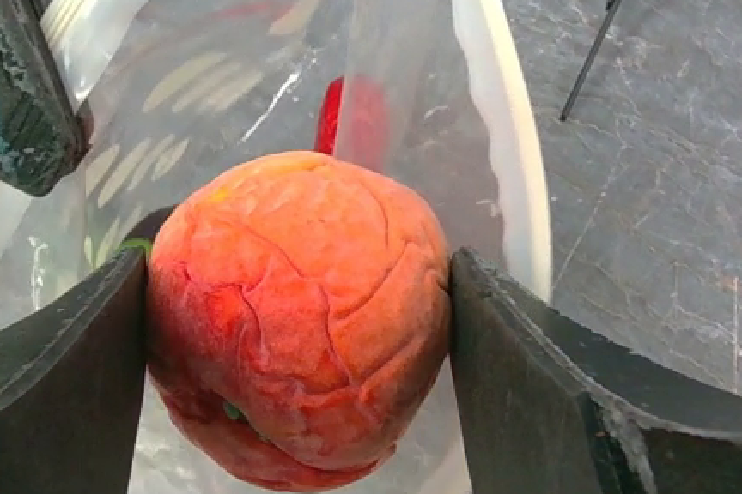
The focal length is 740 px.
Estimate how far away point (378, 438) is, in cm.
12.2
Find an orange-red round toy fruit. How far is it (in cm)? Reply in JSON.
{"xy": [298, 258], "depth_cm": 12.2}
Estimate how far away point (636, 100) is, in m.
0.40
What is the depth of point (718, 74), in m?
0.40
